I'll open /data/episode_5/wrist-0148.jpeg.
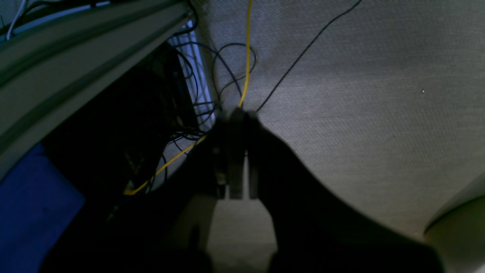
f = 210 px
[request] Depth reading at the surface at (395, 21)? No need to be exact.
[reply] 54 centimetres.
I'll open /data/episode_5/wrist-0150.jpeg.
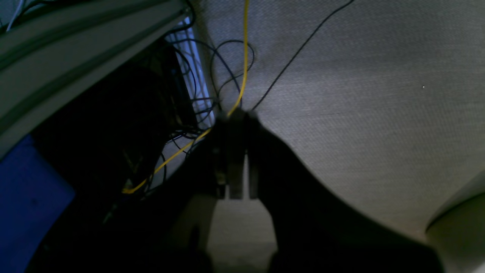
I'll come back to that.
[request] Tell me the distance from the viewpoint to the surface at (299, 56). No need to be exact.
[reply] 59 centimetres.
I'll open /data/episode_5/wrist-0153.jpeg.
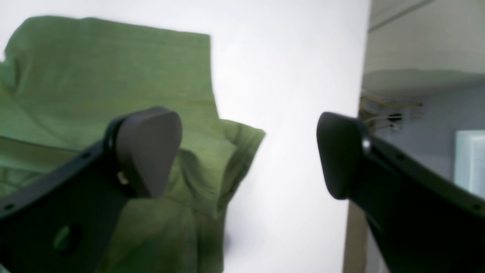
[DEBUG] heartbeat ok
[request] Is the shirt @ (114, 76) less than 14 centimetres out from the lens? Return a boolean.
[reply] False
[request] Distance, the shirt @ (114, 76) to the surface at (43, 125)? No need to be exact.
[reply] 7 centimetres.
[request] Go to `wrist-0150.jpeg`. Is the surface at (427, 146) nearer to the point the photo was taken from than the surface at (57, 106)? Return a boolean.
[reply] False
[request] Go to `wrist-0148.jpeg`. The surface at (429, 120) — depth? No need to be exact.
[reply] 71 centimetres.
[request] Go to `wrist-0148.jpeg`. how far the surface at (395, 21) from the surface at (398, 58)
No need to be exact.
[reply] 11 centimetres.
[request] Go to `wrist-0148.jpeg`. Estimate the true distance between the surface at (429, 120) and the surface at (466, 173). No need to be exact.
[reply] 39 centimetres.
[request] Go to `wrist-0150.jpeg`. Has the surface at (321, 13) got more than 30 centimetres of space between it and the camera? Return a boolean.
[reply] True
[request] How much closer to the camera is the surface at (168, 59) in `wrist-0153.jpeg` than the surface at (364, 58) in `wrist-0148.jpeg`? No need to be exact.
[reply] 37 centimetres.
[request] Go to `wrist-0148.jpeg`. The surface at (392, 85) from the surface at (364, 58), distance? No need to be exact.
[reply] 14 centimetres.
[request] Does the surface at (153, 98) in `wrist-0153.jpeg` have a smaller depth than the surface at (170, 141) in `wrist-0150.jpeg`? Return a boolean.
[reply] True
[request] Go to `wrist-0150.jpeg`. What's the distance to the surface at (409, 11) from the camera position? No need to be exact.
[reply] 53 centimetres.
